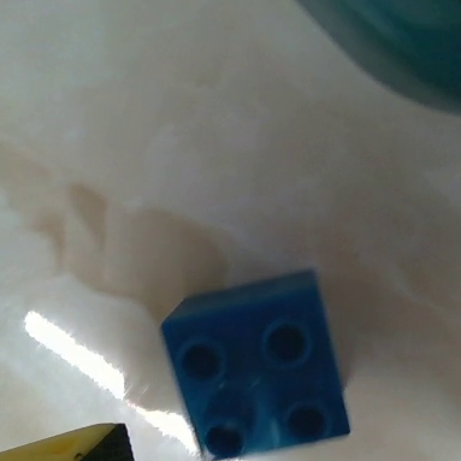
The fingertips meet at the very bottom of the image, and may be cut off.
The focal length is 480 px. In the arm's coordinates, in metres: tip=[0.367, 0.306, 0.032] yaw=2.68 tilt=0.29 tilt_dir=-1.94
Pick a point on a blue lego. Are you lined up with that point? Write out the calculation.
Blue lego: at (256, 364)
Going straight down, the gripper lands at: (299, 447)
Error right in the picture ≈ -0.008 m
Error up in the picture ≈ 0.017 m
Picture right, in the arm's axes = (cos(yaw), sin(yaw)) = (cos(2.68), sin(2.68)) = (-0.895, 0.445)
Picture up, in the arm's axes = (-sin(yaw), cos(yaw)) = (-0.445, -0.895)
Move = error right × picture right + error up × picture up = -0.008 × (-0.895, 0.445) + 0.017 × (-0.445, -0.895) = (0.000, -0.019) m
Target = tip + move = (0.367, 0.306) + (0.000, -0.019) = (0.367, 0.287) m
Length of the move = √(0.000² + (-0.019)²) = 0.019 m
Lined up (within 0.02 m)? 0.019 < 0.02, so yes
